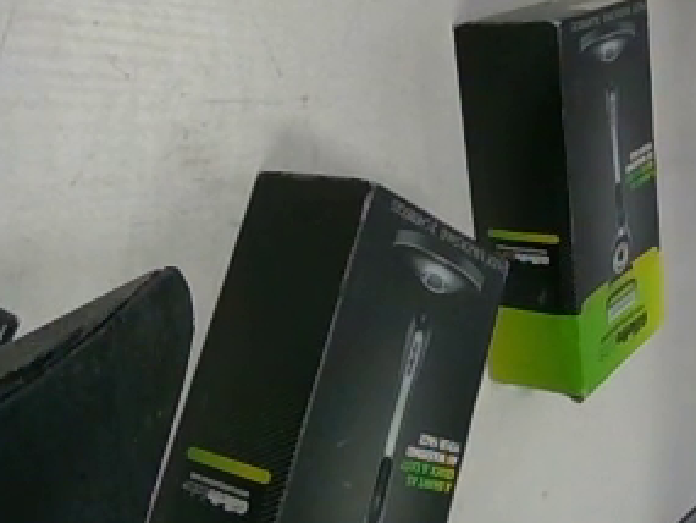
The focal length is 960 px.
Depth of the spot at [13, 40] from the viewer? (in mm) 281 mm
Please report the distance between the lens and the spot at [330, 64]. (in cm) 37.8 cm
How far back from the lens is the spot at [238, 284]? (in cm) 34.5 cm
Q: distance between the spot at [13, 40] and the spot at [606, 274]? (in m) 0.294 m
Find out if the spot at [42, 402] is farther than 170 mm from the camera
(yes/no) no
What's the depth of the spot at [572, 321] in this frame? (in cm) 44.5 cm
